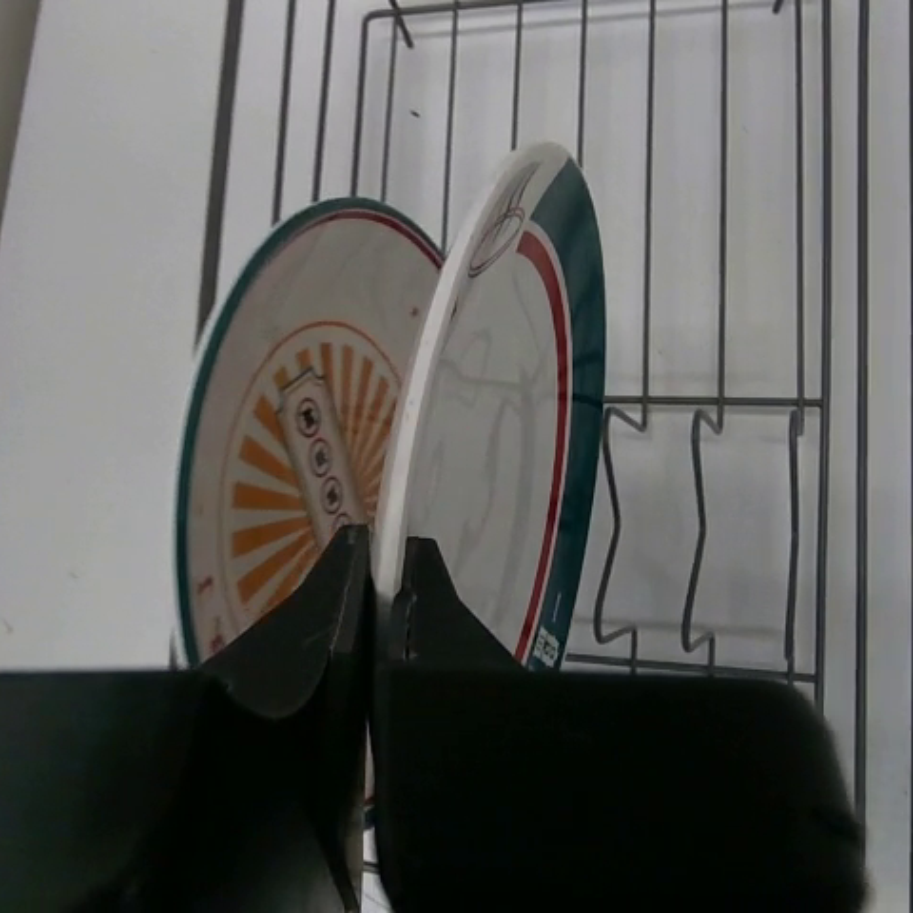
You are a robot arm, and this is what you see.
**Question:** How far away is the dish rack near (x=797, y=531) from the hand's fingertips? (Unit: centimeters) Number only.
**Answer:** 23.5

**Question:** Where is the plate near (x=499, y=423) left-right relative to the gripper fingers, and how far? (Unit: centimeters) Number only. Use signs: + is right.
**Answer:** 2.6

